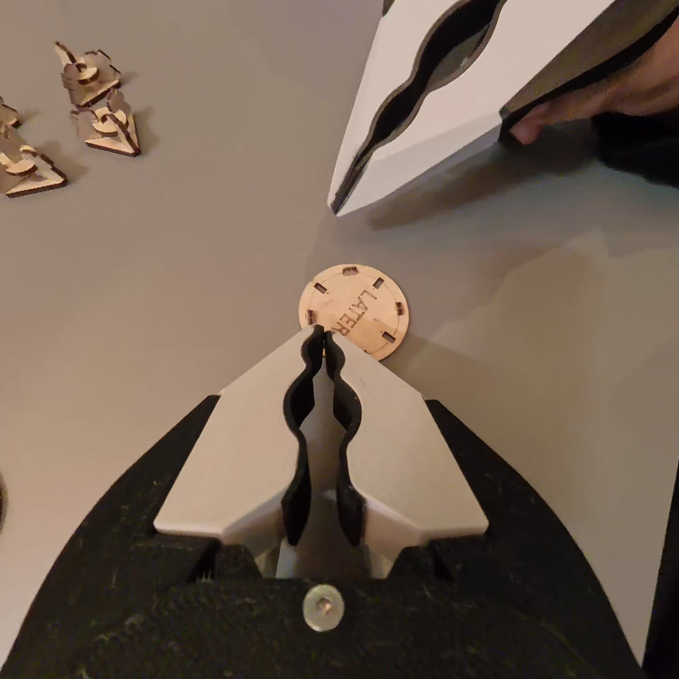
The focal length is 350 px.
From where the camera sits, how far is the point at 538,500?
0.224 feet

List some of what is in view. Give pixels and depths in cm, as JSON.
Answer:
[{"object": "grey table", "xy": [183, 268], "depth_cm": 17.3}, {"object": "round wooden disc", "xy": [357, 309], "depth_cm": 17.1}]

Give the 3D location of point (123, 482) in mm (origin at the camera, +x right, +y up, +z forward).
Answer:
(-45, -30, 69)

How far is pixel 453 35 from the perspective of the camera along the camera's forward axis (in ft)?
0.447

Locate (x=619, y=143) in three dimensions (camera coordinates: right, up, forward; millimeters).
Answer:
(161, 111, 218)

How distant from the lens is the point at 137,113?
20.6 centimetres

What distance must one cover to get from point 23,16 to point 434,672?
363 mm

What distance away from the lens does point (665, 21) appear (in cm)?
11.0

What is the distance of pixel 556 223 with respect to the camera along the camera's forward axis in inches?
8.02

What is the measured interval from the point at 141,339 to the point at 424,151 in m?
0.140

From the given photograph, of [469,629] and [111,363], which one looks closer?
[469,629]

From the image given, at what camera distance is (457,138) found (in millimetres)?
128

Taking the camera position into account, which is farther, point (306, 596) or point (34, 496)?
point (34, 496)

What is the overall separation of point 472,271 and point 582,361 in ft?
0.227

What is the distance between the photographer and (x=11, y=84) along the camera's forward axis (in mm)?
205

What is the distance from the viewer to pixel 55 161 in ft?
0.620

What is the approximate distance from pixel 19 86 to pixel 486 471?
0.991 ft

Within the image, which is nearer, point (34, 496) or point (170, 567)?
point (170, 567)
